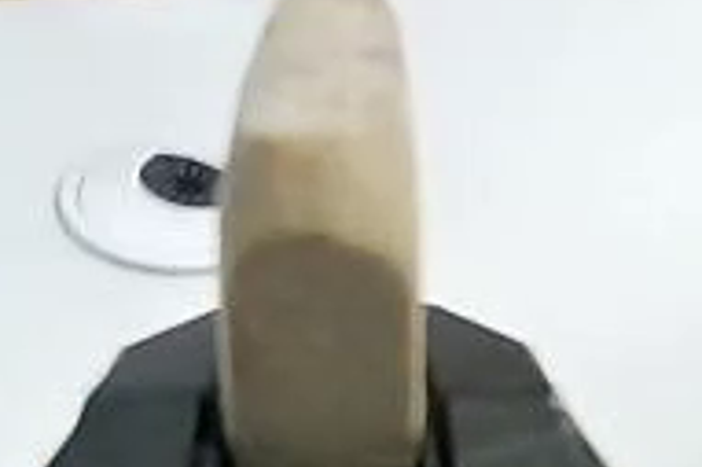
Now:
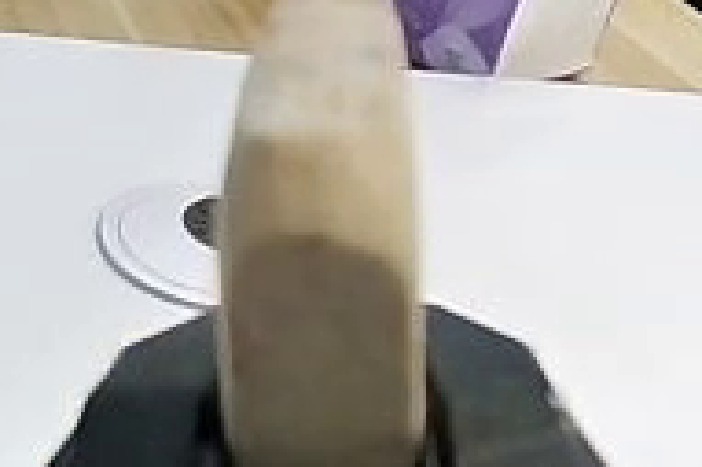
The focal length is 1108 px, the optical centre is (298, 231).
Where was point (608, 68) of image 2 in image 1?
out of view
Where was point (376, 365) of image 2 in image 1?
on the gripper
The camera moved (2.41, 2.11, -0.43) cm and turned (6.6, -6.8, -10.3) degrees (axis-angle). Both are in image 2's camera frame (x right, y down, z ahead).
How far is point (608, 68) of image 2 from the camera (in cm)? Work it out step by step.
Match in image 1: out of view, so can't triangulate
Estimated depth ≈ 56.7 cm
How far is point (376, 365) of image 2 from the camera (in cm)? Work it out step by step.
Match in image 1: it moves with the camera, so can't triangulate
Estimated depth ≈ 6.7 cm
